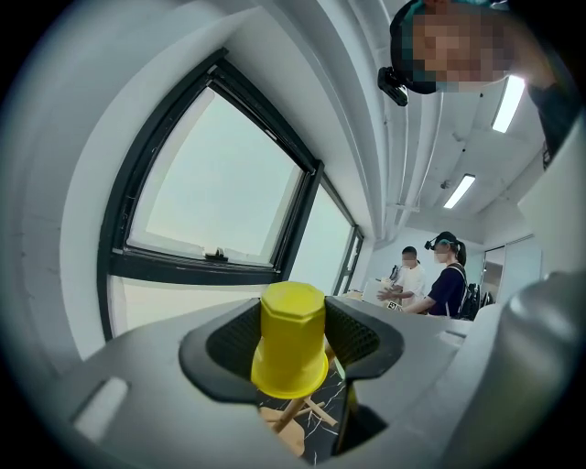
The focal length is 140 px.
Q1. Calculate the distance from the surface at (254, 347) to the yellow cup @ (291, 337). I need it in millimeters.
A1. It's about 32 millimeters.

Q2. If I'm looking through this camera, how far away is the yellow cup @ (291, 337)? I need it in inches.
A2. Somewhere near 3.6 inches.

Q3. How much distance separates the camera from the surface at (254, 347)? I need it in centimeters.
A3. Approximately 8.8 centimeters.

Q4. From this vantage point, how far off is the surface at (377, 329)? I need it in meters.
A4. Approximately 0.057 meters.

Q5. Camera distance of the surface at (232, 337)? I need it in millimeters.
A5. 68 millimeters or so.

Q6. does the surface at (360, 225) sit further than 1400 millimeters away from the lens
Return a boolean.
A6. true

